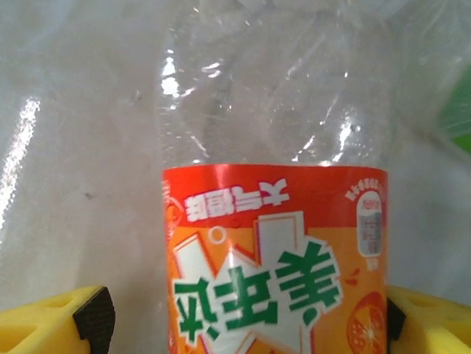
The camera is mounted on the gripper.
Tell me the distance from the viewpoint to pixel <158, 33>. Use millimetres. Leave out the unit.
117
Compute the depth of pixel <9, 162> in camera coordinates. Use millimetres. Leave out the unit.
104
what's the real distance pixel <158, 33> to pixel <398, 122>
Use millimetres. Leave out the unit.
97
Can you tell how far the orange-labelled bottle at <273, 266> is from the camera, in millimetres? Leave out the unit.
63
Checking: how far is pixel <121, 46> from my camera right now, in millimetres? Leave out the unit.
114
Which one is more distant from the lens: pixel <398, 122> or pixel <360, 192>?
pixel <398, 122>
